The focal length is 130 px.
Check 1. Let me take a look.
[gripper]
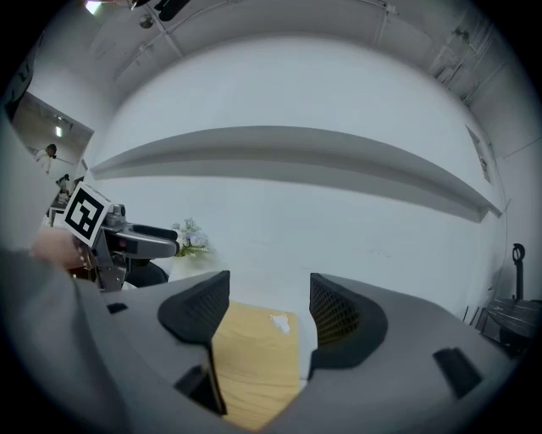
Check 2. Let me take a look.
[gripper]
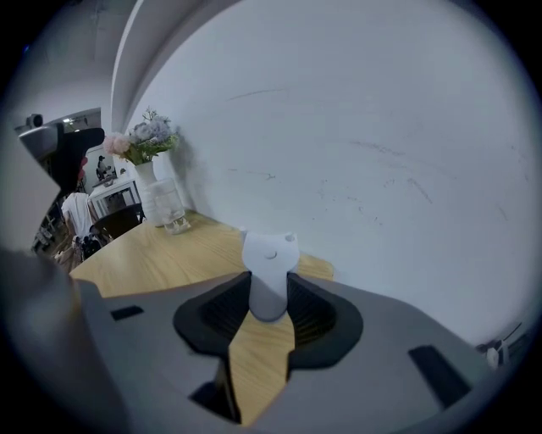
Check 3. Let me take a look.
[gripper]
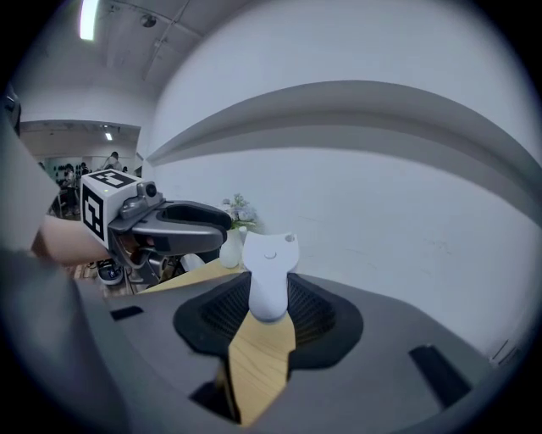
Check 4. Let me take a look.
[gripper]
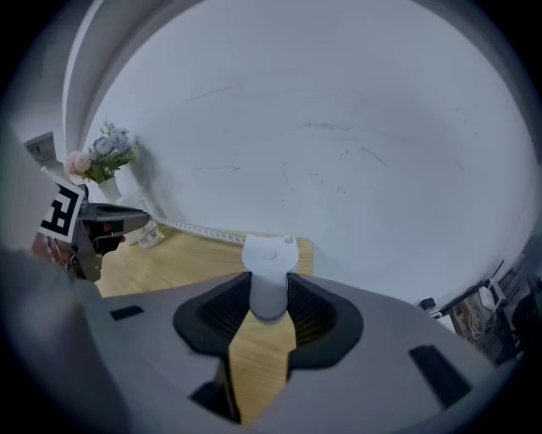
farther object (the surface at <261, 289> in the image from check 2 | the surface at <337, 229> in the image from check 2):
the surface at <337, 229> in the image from check 2
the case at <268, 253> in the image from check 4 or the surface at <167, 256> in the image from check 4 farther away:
the surface at <167, 256> in the image from check 4
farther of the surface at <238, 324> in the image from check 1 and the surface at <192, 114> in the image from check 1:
the surface at <192, 114> in the image from check 1
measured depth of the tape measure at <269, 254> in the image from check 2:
11.1 centimeters
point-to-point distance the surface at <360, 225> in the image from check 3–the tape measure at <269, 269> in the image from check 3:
43.2 centimeters
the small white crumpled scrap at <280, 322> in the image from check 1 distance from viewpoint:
39.4 centimeters
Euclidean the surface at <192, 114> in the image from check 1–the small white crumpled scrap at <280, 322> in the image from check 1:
99.6 centimeters
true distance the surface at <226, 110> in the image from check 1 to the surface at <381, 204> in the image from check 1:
82.7 centimeters
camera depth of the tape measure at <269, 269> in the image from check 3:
10.9 centimeters
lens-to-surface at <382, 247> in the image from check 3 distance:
36.2 centimeters
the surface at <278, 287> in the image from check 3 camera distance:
10.2 centimeters
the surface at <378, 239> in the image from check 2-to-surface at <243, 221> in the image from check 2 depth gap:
13.5 centimeters
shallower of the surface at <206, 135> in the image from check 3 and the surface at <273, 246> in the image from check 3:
the surface at <273, 246> in the image from check 3
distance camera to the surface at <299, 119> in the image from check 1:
40.4 centimeters
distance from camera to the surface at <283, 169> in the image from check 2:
20.7 centimeters
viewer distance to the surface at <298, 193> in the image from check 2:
21.3 centimeters
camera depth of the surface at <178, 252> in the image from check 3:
11.4 centimeters
